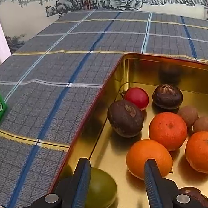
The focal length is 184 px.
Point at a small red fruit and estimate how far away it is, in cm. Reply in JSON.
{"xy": [136, 98], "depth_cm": 20.7}
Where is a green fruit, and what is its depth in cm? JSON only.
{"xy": [102, 194], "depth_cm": 13.2}
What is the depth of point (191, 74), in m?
0.224
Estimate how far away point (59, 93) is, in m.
0.260
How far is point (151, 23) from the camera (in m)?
0.460
